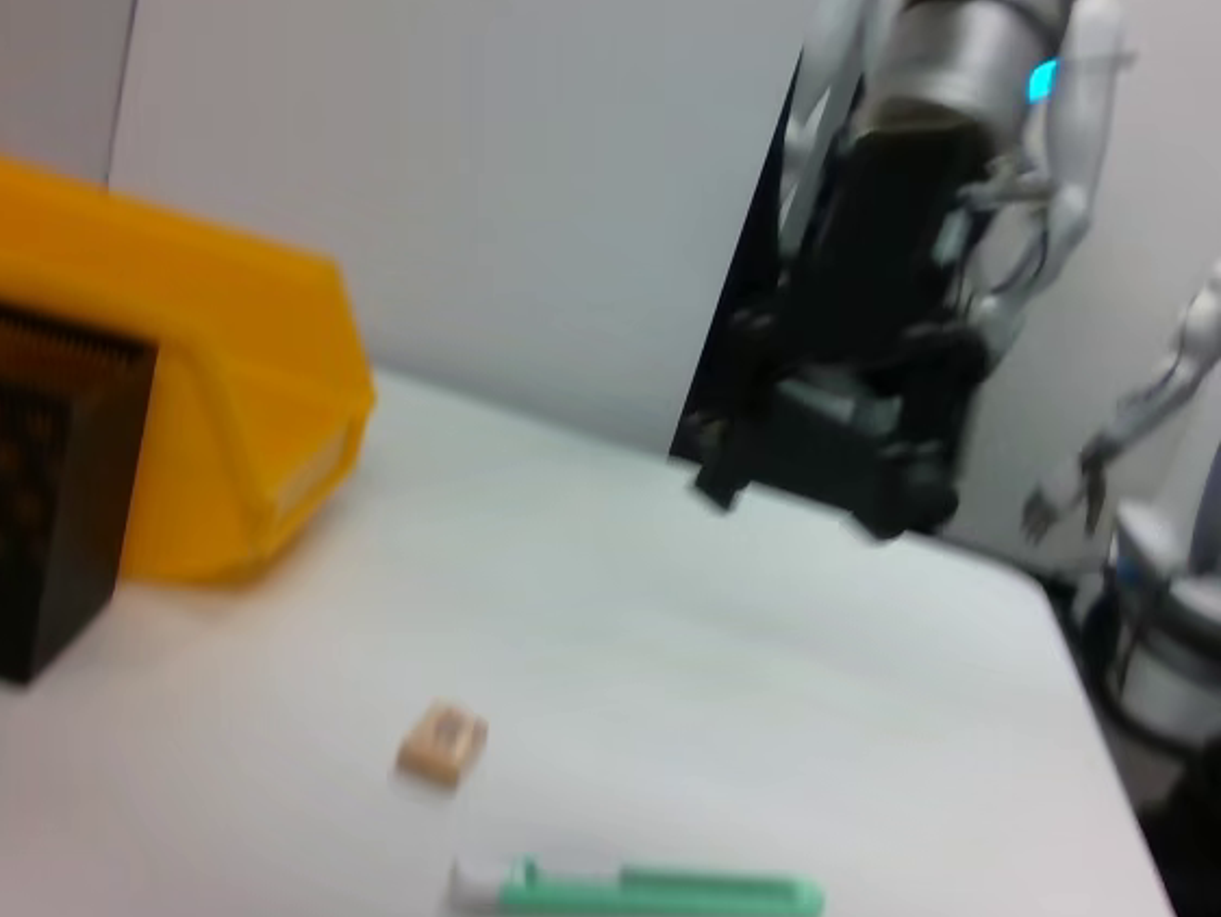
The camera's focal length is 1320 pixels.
Between the tan eraser and the yellow bin, the lens is nearest to the tan eraser.
The span of the tan eraser from edge to edge is 2 cm.
